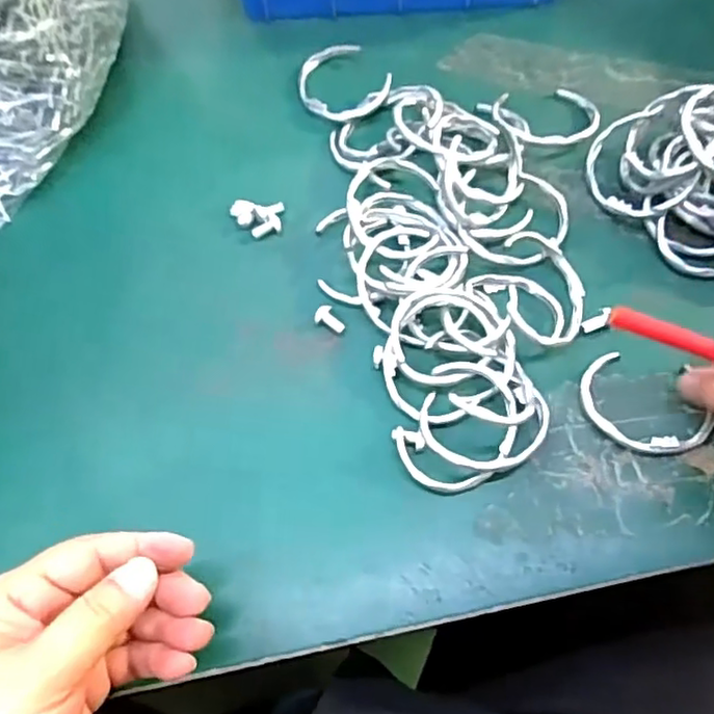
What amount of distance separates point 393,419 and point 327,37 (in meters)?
0.290

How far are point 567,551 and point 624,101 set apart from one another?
29.5cm

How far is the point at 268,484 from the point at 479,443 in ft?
0.367

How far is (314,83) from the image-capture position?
0.462m

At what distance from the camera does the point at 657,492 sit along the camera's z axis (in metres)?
0.328

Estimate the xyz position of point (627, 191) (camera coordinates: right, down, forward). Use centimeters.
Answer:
(16.3, -9.8, 41.1)

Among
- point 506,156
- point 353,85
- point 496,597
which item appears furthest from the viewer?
point 353,85

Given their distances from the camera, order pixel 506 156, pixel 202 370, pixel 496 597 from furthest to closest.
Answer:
pixel 506 156
pixel 202 370
pixel 496 597

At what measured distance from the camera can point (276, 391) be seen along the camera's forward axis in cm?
36.7

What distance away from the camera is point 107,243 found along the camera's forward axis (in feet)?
1.351

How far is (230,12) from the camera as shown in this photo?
1.628ft

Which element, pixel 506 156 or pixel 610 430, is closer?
pixel 610 430

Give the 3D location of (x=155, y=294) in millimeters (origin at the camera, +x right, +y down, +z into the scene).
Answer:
(-118, -35, 395)

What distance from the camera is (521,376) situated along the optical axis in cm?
35.3

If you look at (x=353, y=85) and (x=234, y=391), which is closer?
(x=234, y=391)

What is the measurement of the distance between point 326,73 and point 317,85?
14mm

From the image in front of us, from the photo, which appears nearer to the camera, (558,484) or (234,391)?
(558,484)

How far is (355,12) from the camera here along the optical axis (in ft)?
1.620

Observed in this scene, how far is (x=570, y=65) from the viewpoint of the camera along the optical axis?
0.463 metres

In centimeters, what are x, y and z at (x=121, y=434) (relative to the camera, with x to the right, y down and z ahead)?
(-12.9, 4.3, 36.2)

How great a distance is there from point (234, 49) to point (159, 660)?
1.300 feet

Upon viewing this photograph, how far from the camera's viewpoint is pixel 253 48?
0.479 meters

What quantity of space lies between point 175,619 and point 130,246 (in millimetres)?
232
